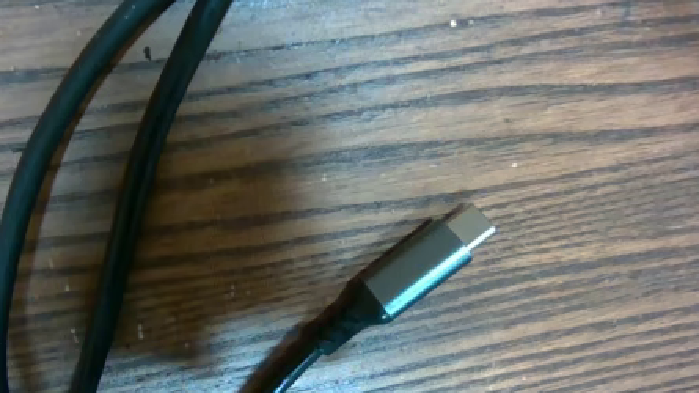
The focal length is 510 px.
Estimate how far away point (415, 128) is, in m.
0.10
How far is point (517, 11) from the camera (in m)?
0.10
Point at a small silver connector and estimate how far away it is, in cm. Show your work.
Location: (431, 253)
Edge pixels: (375, 296), (483, 215)
Size in pixels = sqrt((483 - 375)**2 + (296 - 215)**2) = 135 px
Physical size ~ 2.9 cm
Depth = focal length * physical size / size in pixels = 510 * 2.9 / 135 = 11.0 cm
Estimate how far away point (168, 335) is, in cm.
10.6
